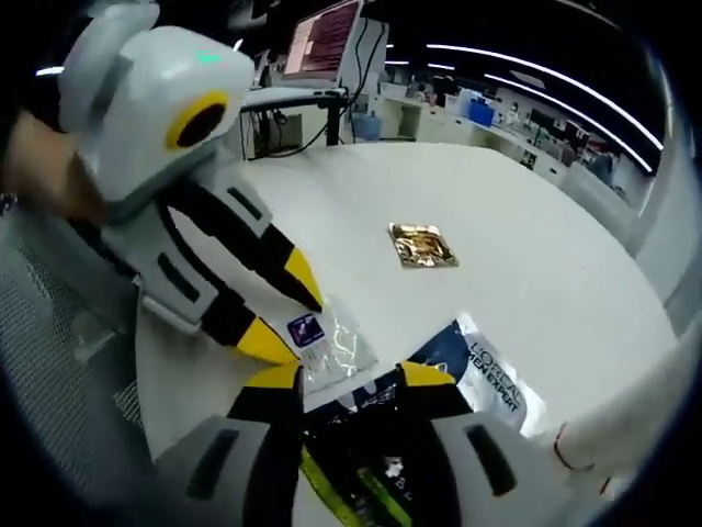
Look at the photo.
(1) Checking: how far is pixel 314,361 from my camera right now in centimeters? Digits only.
Solution: 14.1
(2) What's the 3D distance pixel 384,124 to pixel 156,290 in centimeters? Digits only.
Solution: 372.8
(3) Distance of pixel 197,246 from the lens in centimeters? Digits only.
Solution: 21.1
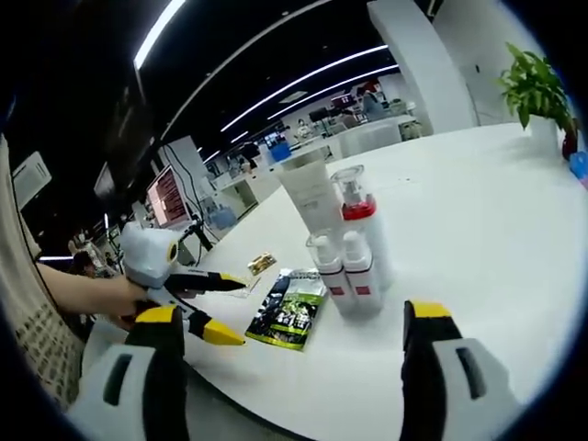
(4) Checking: how far is pixel 387,66 from my camera right now in centimeters? Digits only.
Solution: 348.2
(5) What's the 3D distance pixel 387,66 to pixel 218,169 in centimeters? Digits only.
Solution: 569.8
(6) Distance of pixel 259,305 from the lens in centimeters? Digits only.
Solution: 32.3
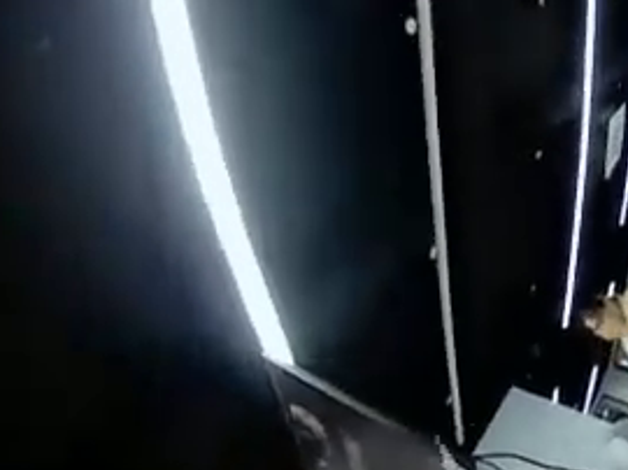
(7) Checking: how far is pixel 561,422 from my camera right now in centimeters? Digits only.
Solution: 384.7
(8) What's the 3D distance pixel 238,440 to pixel 336,194 in centimeters? Digits only.
Solution: 138.8
(9) Distance of pixel 577,203 from the lens in centimeters? Digits only.
Solution: 450.9
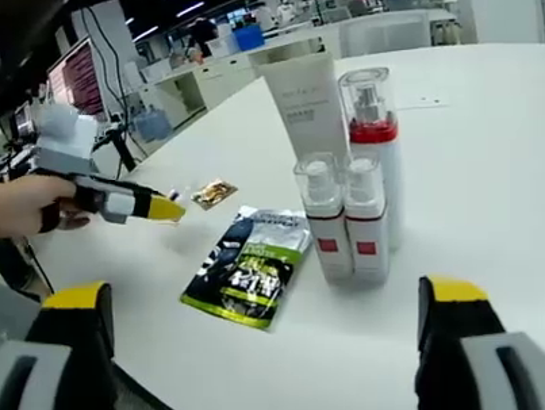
(10) Checking: how far is pixel 107,196 from my camera right now in centimeters? Digits only.
Solution: 25.6
(11) What's the 3D distance pixel 237,35 to pixel 461,160 in centimeters? Digits only.
Solution: 289.9
(12) Distance of pixel 288,150 from the lens in centimeters? Digits only.
Solution: 49.9
